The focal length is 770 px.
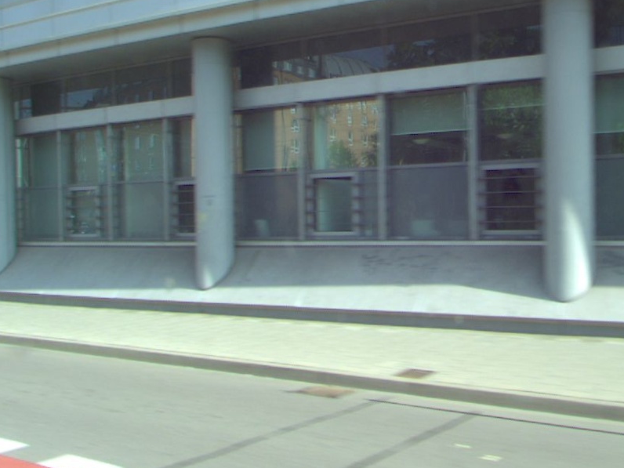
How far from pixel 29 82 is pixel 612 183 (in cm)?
1236

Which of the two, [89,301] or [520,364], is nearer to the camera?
[520,364]

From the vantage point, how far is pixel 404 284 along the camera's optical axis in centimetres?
1082

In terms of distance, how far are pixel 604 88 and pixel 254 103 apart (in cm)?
568

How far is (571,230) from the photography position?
931 centimetres

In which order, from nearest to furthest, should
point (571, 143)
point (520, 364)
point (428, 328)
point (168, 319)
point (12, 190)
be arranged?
point (520, 364), point (571, 143), point (428, 328), point (168, 319), point (12, 190)

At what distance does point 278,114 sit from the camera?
13.3 metres

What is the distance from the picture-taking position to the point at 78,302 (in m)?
14.6

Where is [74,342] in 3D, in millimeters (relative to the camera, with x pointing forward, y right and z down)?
(10523, -3054, 1362)

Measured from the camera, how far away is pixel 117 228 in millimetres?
15301

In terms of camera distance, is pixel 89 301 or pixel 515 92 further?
pixel 89 301

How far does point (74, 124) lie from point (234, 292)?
567cm

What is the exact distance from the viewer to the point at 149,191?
49.6 feet

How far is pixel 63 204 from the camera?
1614cm

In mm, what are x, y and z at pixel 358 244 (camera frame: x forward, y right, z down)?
(11814, 737, 154)

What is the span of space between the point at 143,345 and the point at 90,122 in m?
6.78

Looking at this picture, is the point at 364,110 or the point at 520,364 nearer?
the point at 520,364

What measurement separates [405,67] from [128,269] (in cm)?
624

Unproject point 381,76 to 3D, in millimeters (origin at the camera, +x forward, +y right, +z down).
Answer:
(11581, 1071, -2285)

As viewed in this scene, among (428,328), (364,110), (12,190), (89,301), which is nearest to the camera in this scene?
(428,328)

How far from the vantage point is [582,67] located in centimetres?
930

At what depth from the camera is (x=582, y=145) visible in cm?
928

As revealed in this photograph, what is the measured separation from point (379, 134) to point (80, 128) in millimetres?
6011
